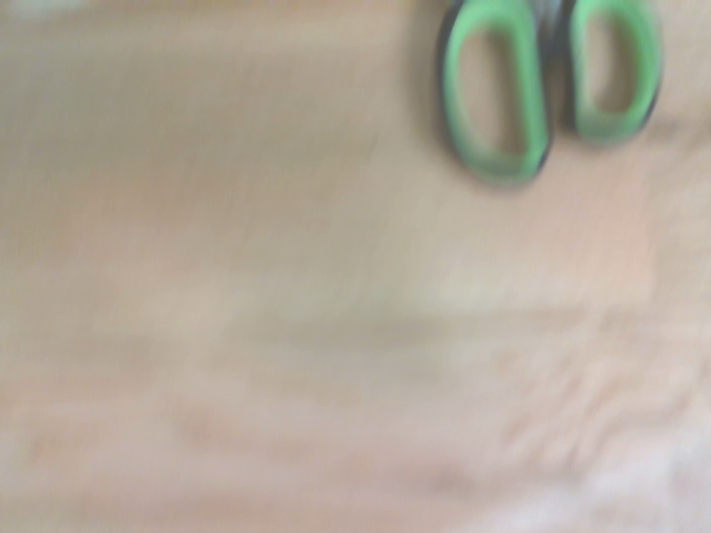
| estimated 3D distance, point (222, 258) to point (8, 354) | 7.7cm |
| point (259, 211) distance from viewpoint | 23.0cm |
| depth of point (147, 54) | 23.5cm |
